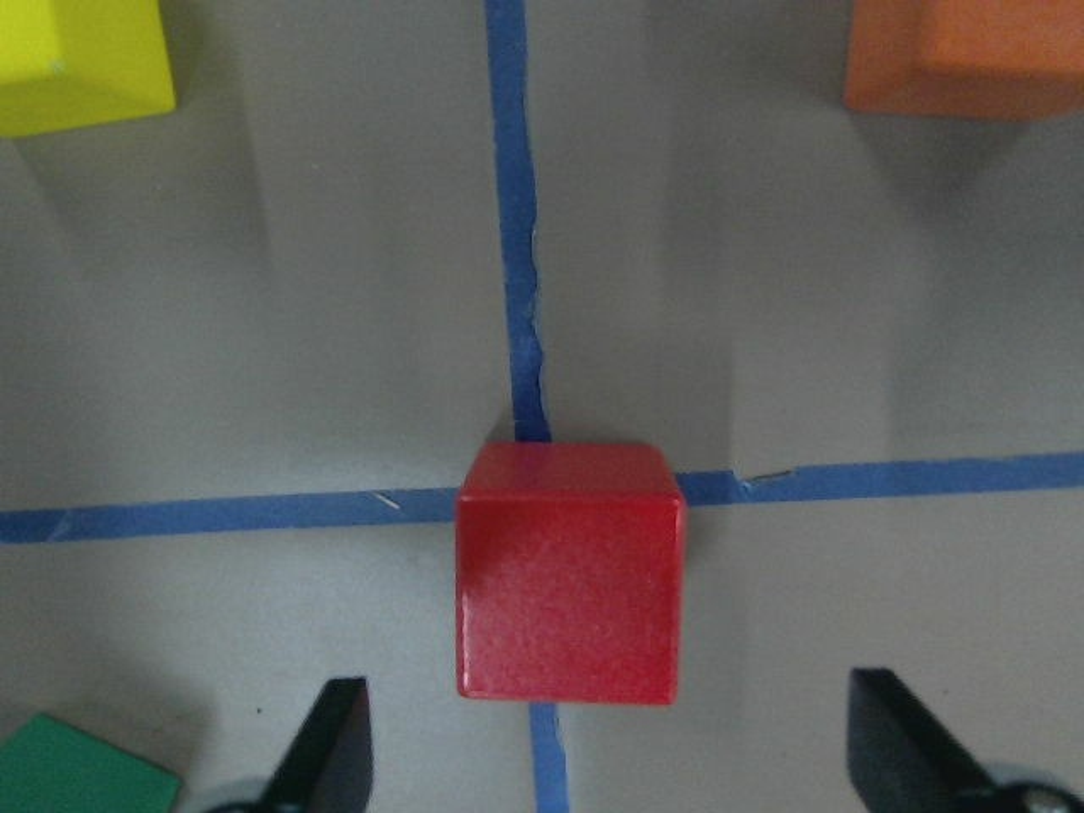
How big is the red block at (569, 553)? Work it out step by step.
Real size ~ 6.3 cm
Endpoints: (565, 699), (573, 444)
Size in the image = sqrt((573 - 565)**2 + (699 - 444)**2) = 255 px
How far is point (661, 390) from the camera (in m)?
0.21
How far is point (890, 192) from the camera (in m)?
0.20
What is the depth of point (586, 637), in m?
0.17
